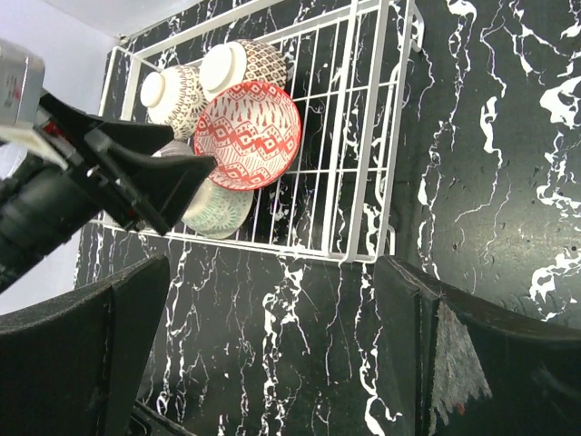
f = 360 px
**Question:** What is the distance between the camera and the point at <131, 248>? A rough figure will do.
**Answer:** ~66 cm.

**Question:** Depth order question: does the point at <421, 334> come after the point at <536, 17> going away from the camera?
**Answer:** No.

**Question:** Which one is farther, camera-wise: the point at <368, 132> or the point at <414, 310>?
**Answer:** The point at <368, 132>.

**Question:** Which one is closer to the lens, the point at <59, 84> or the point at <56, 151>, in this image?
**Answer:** The point at <56, 151>.

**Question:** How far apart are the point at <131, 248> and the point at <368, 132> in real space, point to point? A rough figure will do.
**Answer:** ~54 cm.

